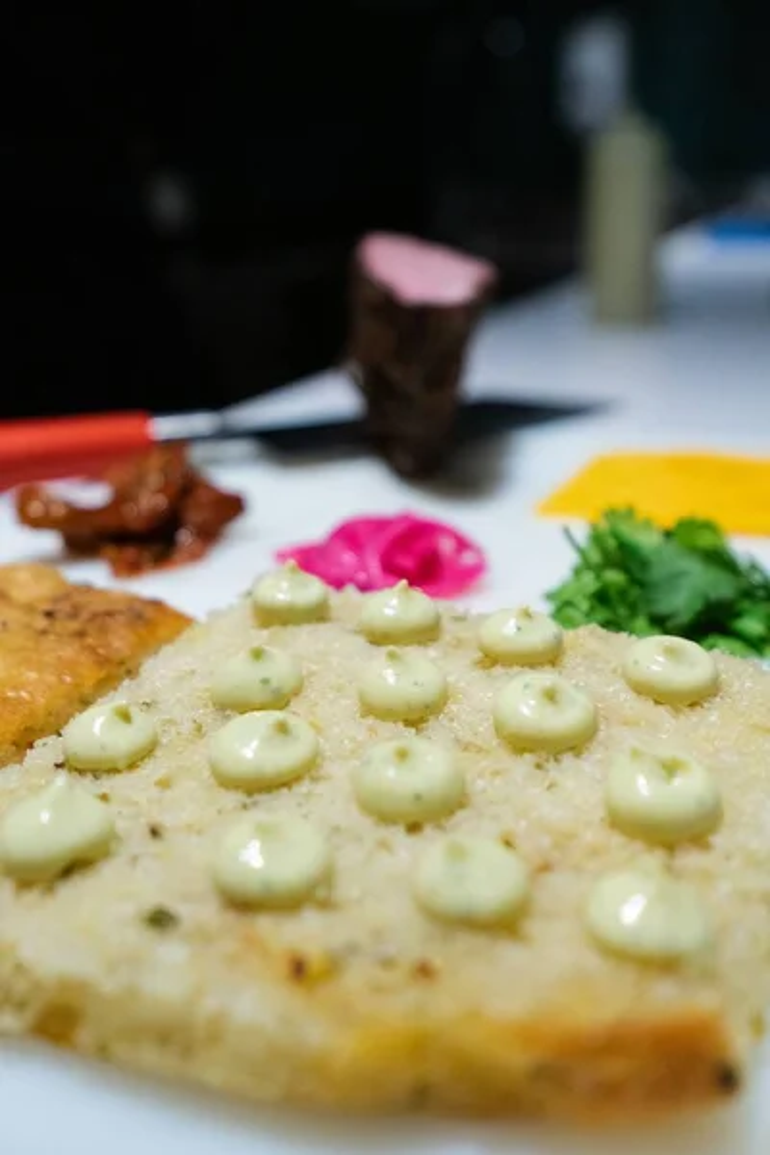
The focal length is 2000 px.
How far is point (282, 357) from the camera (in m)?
1.948
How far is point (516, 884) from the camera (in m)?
0.701
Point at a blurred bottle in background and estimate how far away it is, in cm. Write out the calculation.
Pixel: (624, 220)
Edges: (620, 322), (628, 110)
Span in the image = √((628 − 620)² + (322 − 110)²) = 212 px
Actual span ≈ 18.0 cm
Depth = focal length × actual span / span in the image = 2000 × 18.0 / 212 = 169.8 cm
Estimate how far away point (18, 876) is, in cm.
72.3
